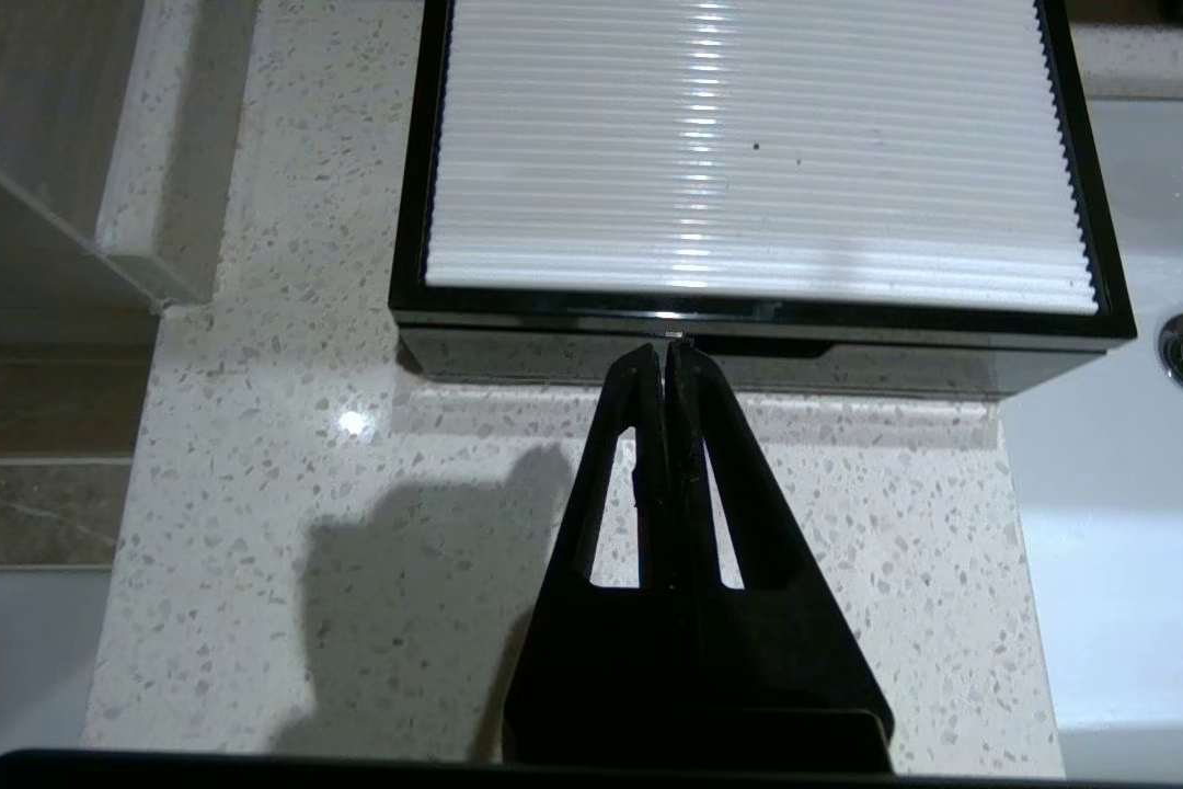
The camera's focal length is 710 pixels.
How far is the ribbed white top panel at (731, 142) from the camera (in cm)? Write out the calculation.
True size ≈ 20.8 cm
Endpoints: (441, 130), (1065, 157)
Apparent size = √((1065 - 441)² + (157 - 130)²) = 625 px
Depth = focal length · true size / apparent size = 710 · 20.8 / 625 = 23.6 cm
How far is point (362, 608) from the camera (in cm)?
23.3
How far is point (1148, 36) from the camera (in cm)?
37.6
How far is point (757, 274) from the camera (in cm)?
21.3
